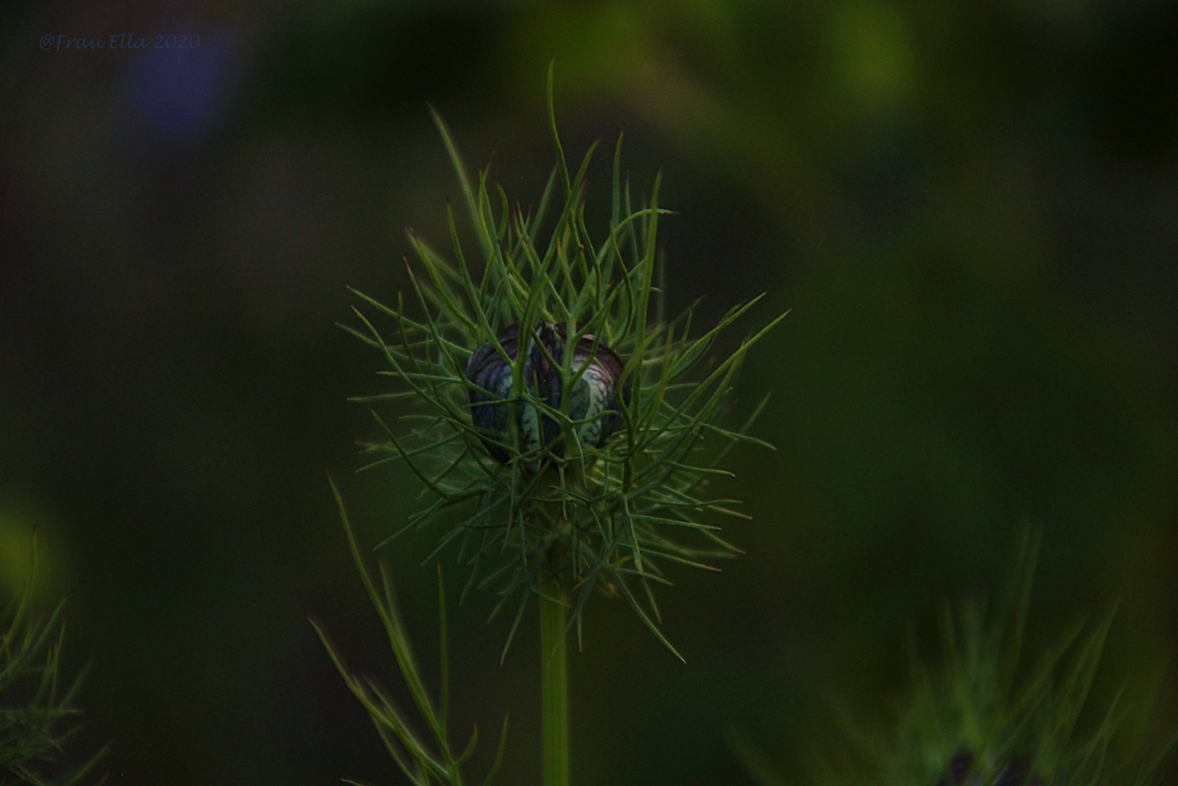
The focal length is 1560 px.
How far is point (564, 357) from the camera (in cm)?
12.6
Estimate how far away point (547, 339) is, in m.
0.129
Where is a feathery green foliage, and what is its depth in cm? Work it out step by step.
Location: (562, 477)
Endpoints: (435, 114), (670, 647)
Size in pixels = sqrt((670 - 435)**2 + (647 - 114)**2) = 583 px
True size ~ 5.0 cm
Depth = focal length * true size / size in pixels = 1560 * 5.0 / 583 = 13.4 cm
